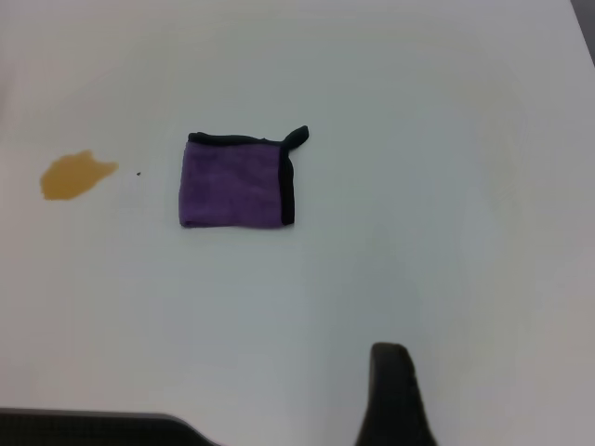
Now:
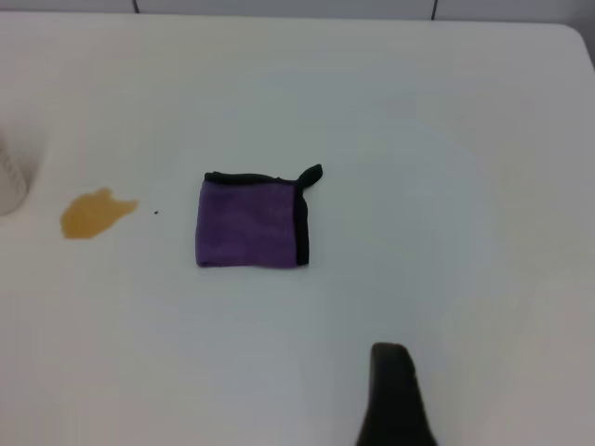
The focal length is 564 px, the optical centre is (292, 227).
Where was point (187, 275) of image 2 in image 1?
[171, 236]
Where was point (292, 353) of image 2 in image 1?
[277, 311]
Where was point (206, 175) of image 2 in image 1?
[190, 135]
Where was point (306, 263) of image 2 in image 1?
[291, 223]
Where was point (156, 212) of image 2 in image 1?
[139, 173]
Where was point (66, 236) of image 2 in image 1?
[46, 197]
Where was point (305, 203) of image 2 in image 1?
[291, 164]
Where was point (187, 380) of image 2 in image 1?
[171, 338]
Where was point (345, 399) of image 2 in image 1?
[331, 354]
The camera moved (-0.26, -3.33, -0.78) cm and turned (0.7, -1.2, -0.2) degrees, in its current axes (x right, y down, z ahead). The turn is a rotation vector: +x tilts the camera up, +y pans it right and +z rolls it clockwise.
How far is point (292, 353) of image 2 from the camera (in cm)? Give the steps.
In image 1: (277, 311)
Lens distortion: small
Corrected for the turn = (277, 311) rotated by (-0.7, 1.2, 0.2) degrees = (288, 318)
Shift in y = 318 - 353 = -35 px
Pixels from centre = 318 - 227 = 91 px
Depth = (focal length · move down - pixels from centre · move ahead) / shift = (564 · (-3.33) - 91 · (-0.78)) / (-35) = (-1878.12 - (-70.98)) / (-35) = -1807.14 / (-35) = 51.6 cm
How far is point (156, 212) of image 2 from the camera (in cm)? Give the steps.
In image 1: (139, 173)
Lens distortion: small
Corrected for the turn = (139, 173) rotated by (-0.7, 1.2, 0.2) degrees = (152, 180)
Shift in y = 180 - 212 = -32 px
Pixels from centre = 180 - 227 = -47 px
Depth = (focal length · move down - pixels from centre · move ahead) / shift = (564 · (-3.33) - (-47) · (-0.78)) / (-32) = (-1878.12 - 36.66) / (-32) = -1914.78 / (-32) = 59.8 cm
